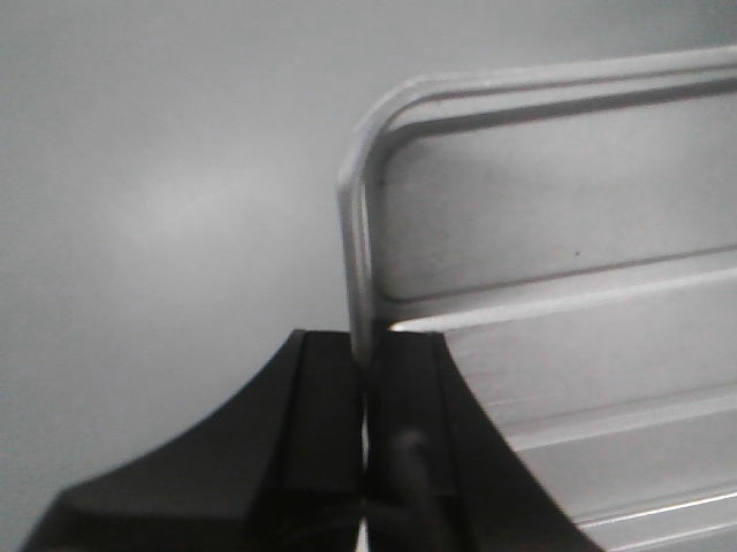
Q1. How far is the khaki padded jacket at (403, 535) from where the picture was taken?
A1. The camera can't see the khaki padded jacket from here.

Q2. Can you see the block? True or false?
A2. False.

Q3. what depth is the shiny rectangular silver metal tray at (553, 230) at
A3. 6.1 in.

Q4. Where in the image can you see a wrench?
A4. I'd need a view that shows the wrench, and this one doesn't.

